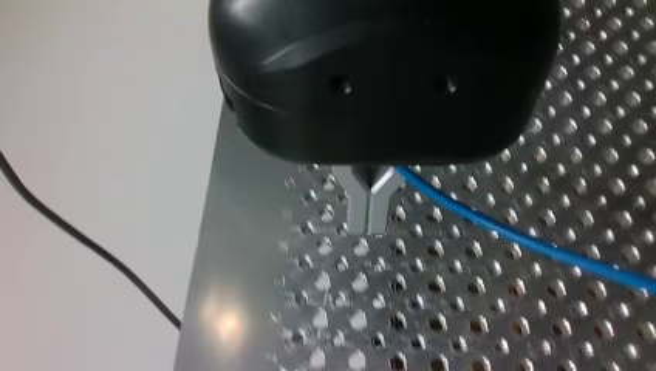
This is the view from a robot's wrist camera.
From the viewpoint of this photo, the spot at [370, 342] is 238 millimeters away.
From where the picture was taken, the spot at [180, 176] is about 291 millimeters away.
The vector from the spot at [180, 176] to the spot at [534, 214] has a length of 209 millimeters.
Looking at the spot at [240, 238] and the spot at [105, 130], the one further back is the spot at [105, 130].
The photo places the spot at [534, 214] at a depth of 260 millimeters.
